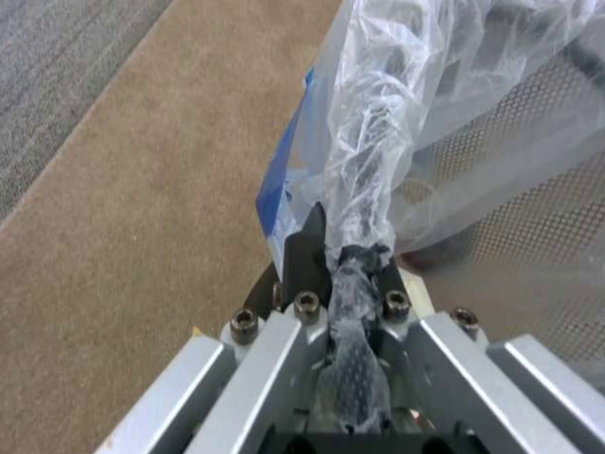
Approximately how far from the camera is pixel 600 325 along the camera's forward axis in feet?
0.585

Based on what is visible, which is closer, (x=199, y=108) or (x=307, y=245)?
(x=307, y=245)

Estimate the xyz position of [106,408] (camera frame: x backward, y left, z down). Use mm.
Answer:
(-325, 207, 144)

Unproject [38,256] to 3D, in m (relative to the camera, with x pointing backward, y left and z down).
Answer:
(-0.376, 0.323, 0.027)

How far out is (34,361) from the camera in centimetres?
32.7

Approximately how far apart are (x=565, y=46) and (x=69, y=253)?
494 millimetres

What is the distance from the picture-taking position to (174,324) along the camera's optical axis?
38.4cm

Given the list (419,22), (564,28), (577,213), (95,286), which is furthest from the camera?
(95,286)

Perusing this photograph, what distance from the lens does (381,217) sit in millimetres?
115

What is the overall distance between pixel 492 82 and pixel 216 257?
0.366 meters

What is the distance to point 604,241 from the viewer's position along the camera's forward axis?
17.5 cm

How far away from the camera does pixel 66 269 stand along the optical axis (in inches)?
14.87

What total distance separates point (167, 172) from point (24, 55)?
301 millimetres

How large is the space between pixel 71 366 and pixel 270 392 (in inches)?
14.55

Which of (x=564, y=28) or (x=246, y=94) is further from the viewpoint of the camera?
(x=246, y=94)

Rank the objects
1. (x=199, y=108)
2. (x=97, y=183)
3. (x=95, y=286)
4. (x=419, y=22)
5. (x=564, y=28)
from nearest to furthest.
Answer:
1. (x=419, y=22)
2. (x=564, y=28)
3. (x=95, y=286)
4. (x=97, y=183)
5. (x=199, y=108)

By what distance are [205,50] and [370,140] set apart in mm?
632

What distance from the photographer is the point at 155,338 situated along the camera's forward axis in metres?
0.371

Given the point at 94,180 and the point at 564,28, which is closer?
the point at 564,28

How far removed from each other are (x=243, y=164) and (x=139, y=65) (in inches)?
9.84

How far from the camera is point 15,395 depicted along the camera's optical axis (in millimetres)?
309

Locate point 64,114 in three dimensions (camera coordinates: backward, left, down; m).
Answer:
(-0.489, 0.376, -0.133)

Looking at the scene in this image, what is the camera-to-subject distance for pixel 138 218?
1.428 ft
